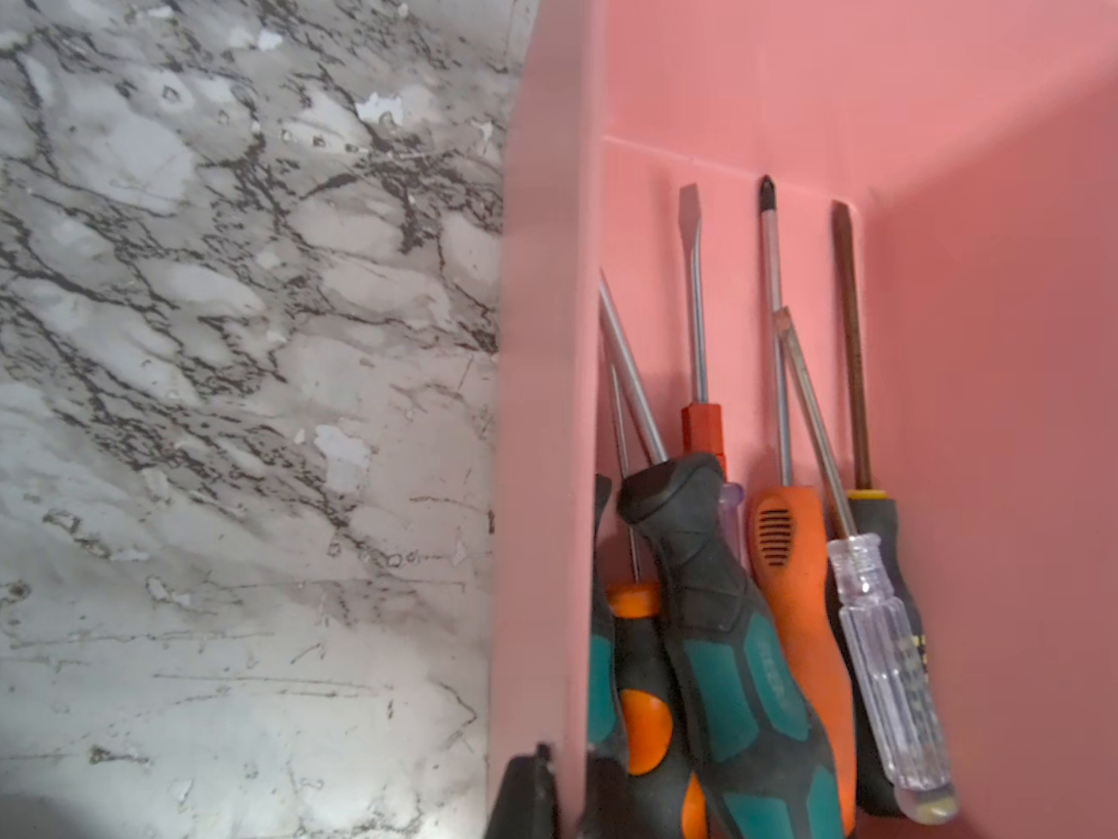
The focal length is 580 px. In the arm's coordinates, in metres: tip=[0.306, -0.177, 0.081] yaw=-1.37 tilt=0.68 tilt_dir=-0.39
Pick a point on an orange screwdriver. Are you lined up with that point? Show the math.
Orange screwdriver: at (787, 514)
Spot straight below the gripper: (456, 677)
Offset right in the picture ≈ 0.093 m
Offset up in the picture ≈ 0.040 m
Picture right, in the arm's axes = (cos(yaw), sin(yaw)) = (cos(-1.37), sin(-1.37)) = (0.199, -0.980)
Picture up, in the arm's axes = (-sin(yaw), cos(yaw)) = (0.980, 0.199)
Move = offset right × picture right + offset up × picture up = 0.093 × (0.199, -0.980) + 0.040 × (0.980, 0.199) = (0.058, -0.083) m
New position = tip + move = (0.306, -0.177) + (0.058, -0.083) = (0.364, -0.260) m
Distance to move = √(0.058² + (-0.083)²) = 0.101 m
Lined up (within 0.02 m)? 0.101 ≥ 0.02, so no
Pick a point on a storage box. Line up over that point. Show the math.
Storage box: at (936, 81)
Spot straight below the gripper: (456, 677)
Offset right in the picture ≈ 0.114 m
Offset up in the picture ≈ 0.150 m
Picture right, in the arm's axes = (cos(yaw), sin(yaw)) = (cos(-1.37), sin(-1.37)) = (0.199, -0.980)
Picture up, in the arm's axes = (-sin(yaw), cos(yaw)) = (0.980, 0.199)
Move = offset right × picture right + offset up × picture up = 0.114 × (0.199, -0.980) + 0.150 × (0.980, 0.199) = (0.170, -0.082) m
New position = tip + move = (0.306, -0.177) + (0.170, -0.082) = (0.476, -0.259) m
Distance to move = √(0.170² + (-0.082)²) = 0.189 m
Lined up already (within 0.02 m)? 0.189 ≥ 0.02, so no
